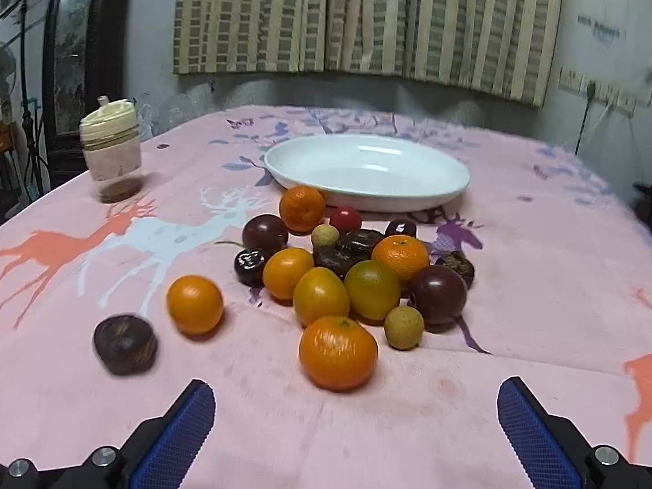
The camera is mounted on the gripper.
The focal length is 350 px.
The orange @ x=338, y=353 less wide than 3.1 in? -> yes
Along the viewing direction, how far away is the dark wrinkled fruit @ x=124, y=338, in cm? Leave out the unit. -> 17.8
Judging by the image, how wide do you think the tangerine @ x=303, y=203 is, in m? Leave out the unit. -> 0.041
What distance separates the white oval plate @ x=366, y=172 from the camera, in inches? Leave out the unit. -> 18.2
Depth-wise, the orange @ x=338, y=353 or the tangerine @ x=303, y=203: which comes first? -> orange
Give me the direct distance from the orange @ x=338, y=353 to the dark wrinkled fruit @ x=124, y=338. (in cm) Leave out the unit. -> 13.0
